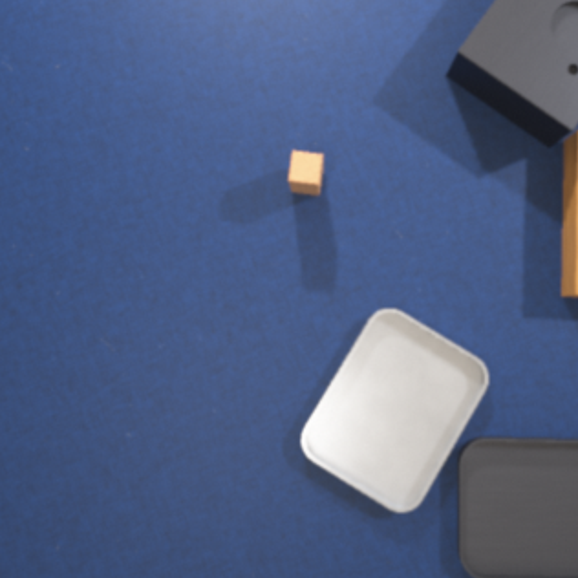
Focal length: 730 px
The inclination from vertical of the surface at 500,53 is 90 degrees.
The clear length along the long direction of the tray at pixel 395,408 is 15.7 centimeters.
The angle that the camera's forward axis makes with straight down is 4 degrees.
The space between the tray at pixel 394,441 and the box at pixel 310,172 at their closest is 12.9 centimeters.
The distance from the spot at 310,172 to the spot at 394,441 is 27.0 centimeters.
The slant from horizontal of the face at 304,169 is 0 degrees.
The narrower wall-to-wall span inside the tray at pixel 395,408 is 12.1 centimeters.
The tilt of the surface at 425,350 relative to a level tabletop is 0 degrees.
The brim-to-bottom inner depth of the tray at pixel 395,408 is 1.4 centimeters.
